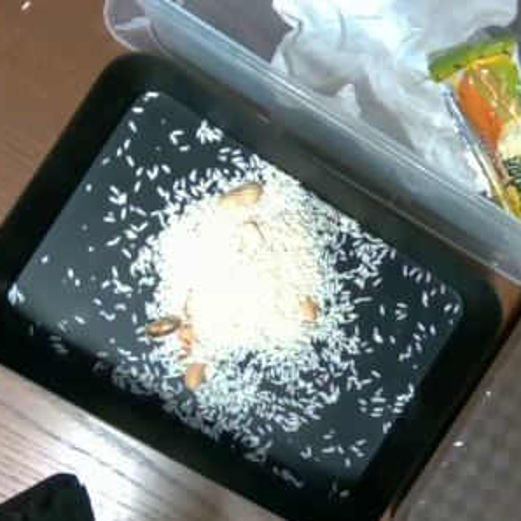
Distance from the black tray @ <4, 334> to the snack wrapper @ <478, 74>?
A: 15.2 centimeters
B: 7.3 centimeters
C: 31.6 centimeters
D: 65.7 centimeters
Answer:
C
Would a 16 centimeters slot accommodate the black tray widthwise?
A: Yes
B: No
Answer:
B
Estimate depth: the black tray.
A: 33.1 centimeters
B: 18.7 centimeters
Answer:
A
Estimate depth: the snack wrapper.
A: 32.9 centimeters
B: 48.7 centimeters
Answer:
A
